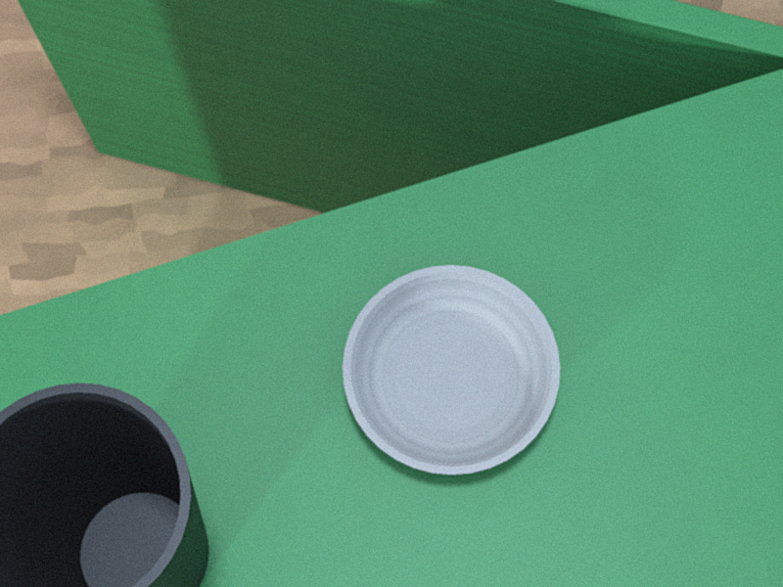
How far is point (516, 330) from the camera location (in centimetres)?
54.9

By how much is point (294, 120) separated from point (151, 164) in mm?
172

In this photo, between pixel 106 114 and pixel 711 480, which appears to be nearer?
pixel 711 480

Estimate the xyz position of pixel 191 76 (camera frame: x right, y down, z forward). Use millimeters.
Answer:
(-111, -120, 788)

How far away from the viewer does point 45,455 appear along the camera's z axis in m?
0.47

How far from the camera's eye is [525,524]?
0.53m

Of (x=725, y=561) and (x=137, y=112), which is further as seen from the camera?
(x=137, y=112)

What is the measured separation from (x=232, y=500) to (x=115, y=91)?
376 mm

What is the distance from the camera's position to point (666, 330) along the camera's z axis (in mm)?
556

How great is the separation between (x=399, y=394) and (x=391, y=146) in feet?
0.92

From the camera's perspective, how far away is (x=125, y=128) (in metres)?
0.89

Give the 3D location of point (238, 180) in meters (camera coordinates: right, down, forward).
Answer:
(-0.099, -0.073, 0.920)

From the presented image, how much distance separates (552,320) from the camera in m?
0.56

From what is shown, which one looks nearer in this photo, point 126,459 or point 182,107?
point 126,459

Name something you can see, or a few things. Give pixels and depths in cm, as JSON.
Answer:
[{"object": "bowl", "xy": [451, 370], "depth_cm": 54.8}]

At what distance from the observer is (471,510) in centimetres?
53.5

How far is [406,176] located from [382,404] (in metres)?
0.31

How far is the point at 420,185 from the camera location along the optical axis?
578mm
